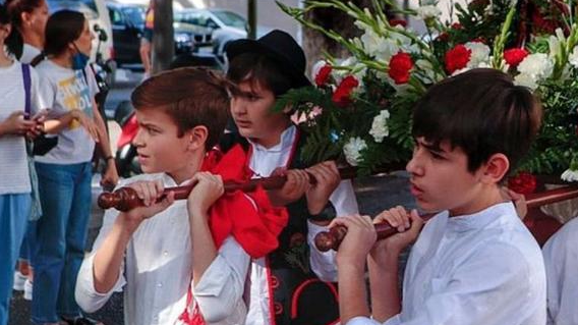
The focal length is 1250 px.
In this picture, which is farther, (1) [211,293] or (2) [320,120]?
(2) [320,120]

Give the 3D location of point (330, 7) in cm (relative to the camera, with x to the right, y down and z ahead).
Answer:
(17, -62, 504)

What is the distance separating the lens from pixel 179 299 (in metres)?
3.21

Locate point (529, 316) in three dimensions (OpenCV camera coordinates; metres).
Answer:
(0.52, 0.33, 2.68)

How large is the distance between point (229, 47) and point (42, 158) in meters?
3.07

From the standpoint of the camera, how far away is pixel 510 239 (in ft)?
8.80

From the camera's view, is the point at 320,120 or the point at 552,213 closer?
the point at 320,120

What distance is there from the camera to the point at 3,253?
243 inches

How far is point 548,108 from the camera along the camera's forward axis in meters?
3.61

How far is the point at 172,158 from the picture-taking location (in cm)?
327

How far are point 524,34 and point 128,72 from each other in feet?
71.4

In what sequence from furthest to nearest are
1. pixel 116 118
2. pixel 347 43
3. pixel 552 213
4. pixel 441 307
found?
pixel 116 118 > pixel 552 213 > pixel 347 43 > pixel 441 307

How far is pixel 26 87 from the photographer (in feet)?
20.8

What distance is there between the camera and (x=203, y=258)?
3.12m

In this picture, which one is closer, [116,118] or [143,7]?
[116,118]

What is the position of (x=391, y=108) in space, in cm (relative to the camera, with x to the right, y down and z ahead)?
(30, -16, 373)

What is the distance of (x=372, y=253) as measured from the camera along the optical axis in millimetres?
2824

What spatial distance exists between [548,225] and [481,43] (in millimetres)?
1189

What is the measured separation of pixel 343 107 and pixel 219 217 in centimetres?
84

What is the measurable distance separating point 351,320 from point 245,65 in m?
1.42

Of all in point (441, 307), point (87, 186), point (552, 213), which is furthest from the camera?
point (87, 186)

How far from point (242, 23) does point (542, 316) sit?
26.0 m

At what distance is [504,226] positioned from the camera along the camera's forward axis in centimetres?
271
